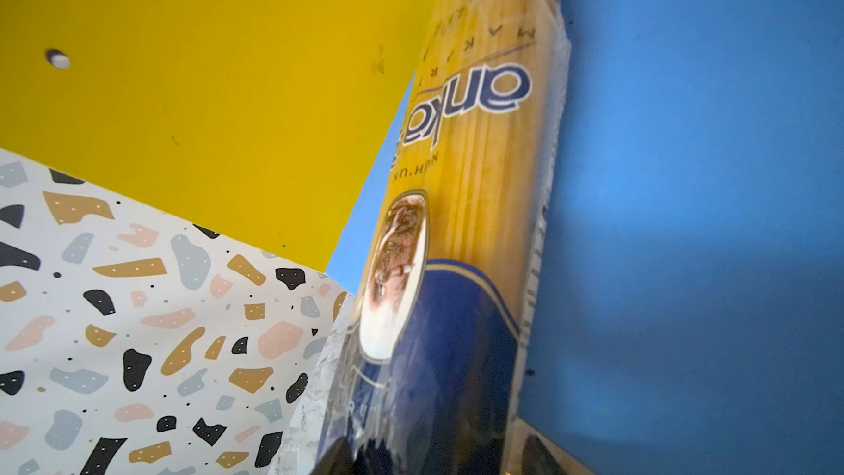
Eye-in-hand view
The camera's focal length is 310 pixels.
The left/right displacement of the Barilla PENNE RIGATE bag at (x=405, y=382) relative to the tool tip is 0.7 cm left.
Viewed through the wrist-mounted camera, the Barilla PENNE RIGATE bag is displaced vertically from the gripper's boresight by 2.9 cm up.
